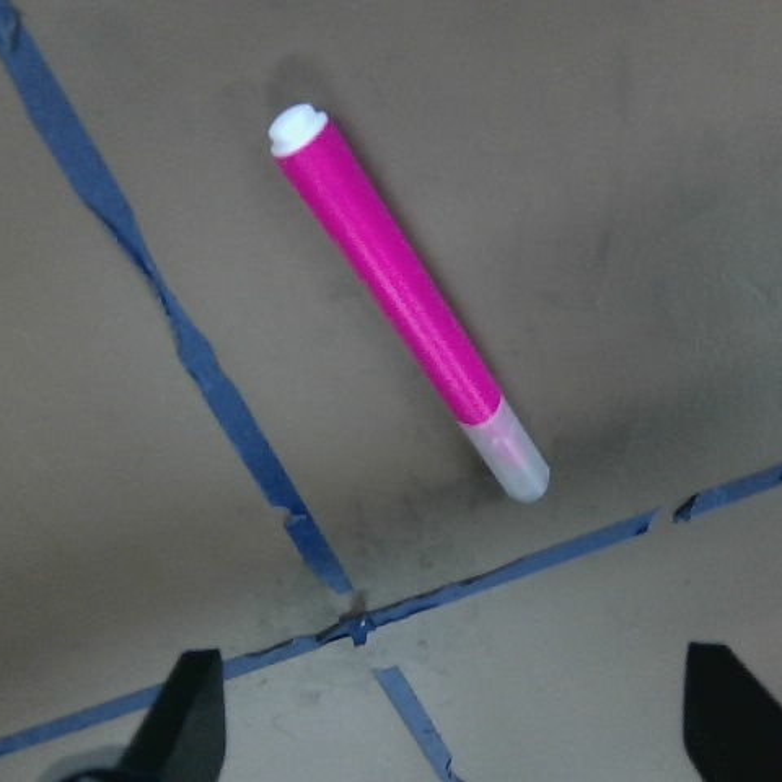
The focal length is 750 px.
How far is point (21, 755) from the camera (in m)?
0.290
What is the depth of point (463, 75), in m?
0.178
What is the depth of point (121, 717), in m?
0.286
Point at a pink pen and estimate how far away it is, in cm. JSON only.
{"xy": [316, 162], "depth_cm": 17.2}
